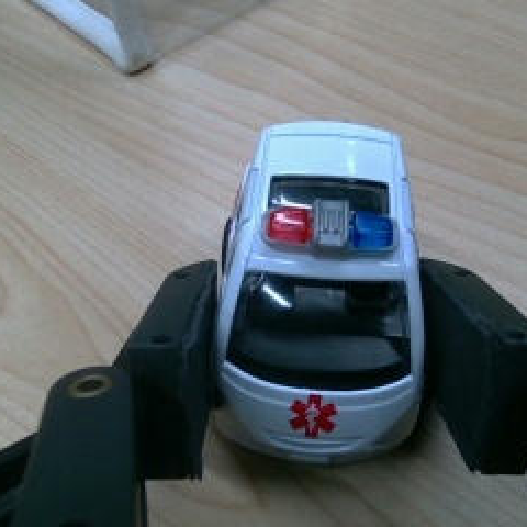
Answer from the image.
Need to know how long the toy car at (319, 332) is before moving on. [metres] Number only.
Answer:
0.06
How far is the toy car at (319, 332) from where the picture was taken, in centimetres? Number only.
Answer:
8
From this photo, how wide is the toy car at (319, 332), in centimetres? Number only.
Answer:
3
